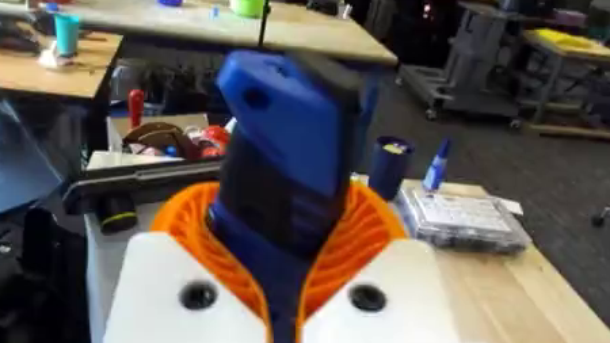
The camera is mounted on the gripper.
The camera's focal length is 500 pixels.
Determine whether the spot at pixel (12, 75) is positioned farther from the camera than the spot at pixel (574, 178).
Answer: No.
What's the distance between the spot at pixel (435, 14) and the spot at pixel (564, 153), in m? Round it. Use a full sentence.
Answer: The distance separating the spot at pixel (435, 14) and the spot at pixel (564, 153) is roughly 1.7 meters.
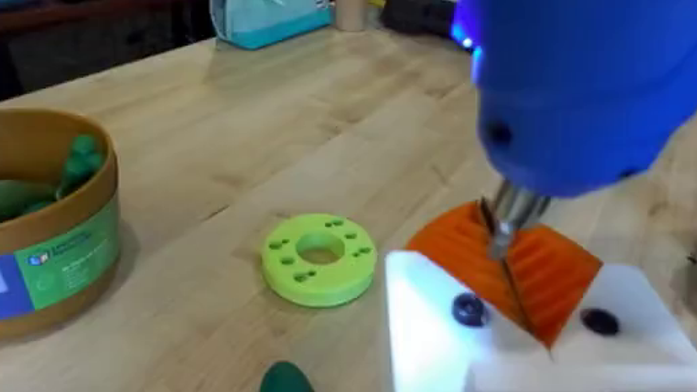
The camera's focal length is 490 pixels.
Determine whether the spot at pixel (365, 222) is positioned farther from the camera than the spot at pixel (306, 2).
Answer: No.
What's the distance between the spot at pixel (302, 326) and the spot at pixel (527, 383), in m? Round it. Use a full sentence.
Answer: The distance separating the spot at pixel (302, 326) and the spot at pixel (527, 383) is roughly 0.3 meters.
